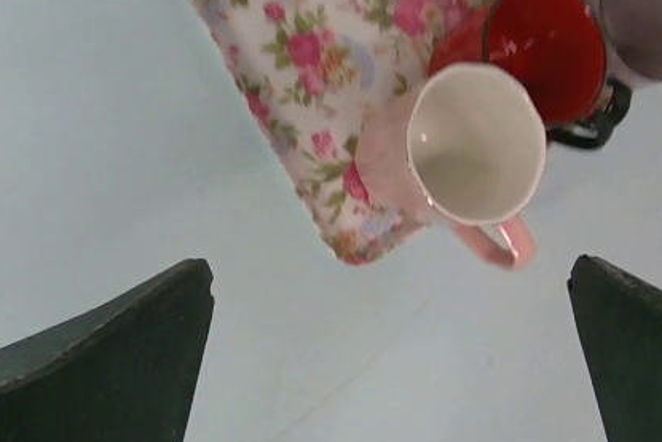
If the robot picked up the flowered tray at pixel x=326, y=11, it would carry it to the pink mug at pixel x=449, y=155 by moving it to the right in the frame.
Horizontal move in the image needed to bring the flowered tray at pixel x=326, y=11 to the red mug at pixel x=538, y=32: right.
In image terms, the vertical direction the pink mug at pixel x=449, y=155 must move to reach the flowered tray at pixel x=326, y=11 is up.
